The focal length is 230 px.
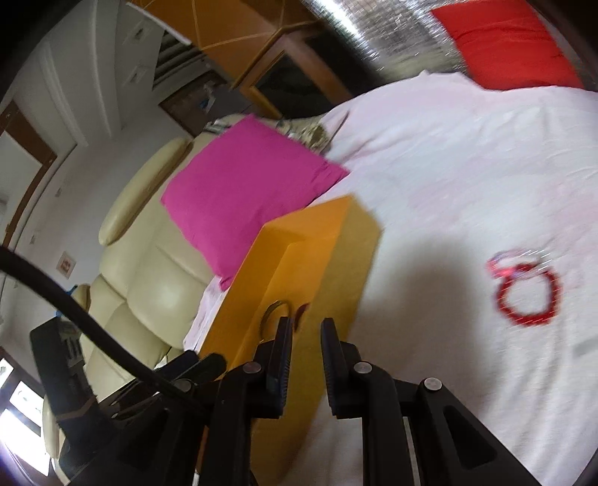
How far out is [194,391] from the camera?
0.226 ft

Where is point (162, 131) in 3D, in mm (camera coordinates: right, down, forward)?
(-2567, -2430, 3155)

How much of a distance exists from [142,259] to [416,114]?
0.866 metres

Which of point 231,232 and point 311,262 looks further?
point 231,232

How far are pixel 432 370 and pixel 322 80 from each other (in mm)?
913

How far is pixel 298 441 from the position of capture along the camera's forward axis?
0.572 ft

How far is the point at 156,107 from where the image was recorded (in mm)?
2955

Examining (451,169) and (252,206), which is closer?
(451,169)

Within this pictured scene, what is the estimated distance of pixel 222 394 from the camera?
6.4 centimetres

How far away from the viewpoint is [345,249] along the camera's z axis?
222mm

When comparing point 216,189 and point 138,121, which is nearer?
point 216,189

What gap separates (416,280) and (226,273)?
0.413 metres

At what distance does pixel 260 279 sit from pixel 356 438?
0.287 metres

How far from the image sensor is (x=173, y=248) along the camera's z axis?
58.7cm

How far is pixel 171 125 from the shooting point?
3221mm

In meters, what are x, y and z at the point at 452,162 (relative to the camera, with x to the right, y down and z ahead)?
(0.216, -0.145, 0.254)

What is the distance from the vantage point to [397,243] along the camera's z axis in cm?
24.8

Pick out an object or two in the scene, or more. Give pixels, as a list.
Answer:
- red bead bracelet (526,294)
